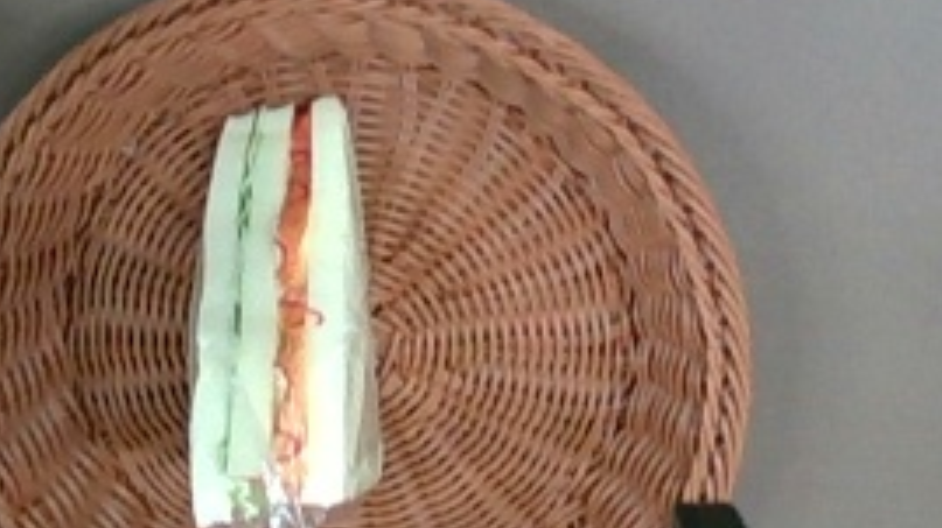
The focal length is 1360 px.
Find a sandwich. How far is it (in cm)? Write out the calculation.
Pixel: (285, 305)
Opposite edges: (194, 323), (369, 323)
Apparent span = 369 − 194 = 175 px
Real span ≈ 5.8 cm
Distance = focal length × real span / apparent span = 1360 × 5.8 / 175 = 45.1 cm
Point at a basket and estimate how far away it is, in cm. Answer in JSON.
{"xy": [520, 375], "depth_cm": 52.6}
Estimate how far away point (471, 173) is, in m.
0.513
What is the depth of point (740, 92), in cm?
51.5
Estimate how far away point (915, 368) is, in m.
0.529
